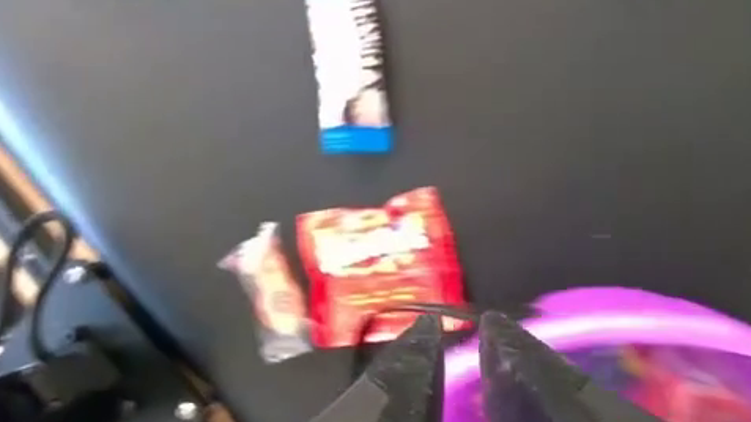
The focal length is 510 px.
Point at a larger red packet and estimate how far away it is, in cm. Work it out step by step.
Position in the image: (378, 255)
Edges: (310, 283), (453, 251)
Apparent size = √((453 - 310)² + (283 - 251)²) = 147 px
True size ≈ 8.0 cm
Distance from the camera = focal length · true size / apparent size = 510 · 8.0 / 147 = 27.8 cm
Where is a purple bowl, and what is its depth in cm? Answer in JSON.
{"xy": [721, 377], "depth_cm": 21.6}
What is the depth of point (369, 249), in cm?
26.7
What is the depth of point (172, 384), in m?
0.292
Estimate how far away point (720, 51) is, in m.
0.223
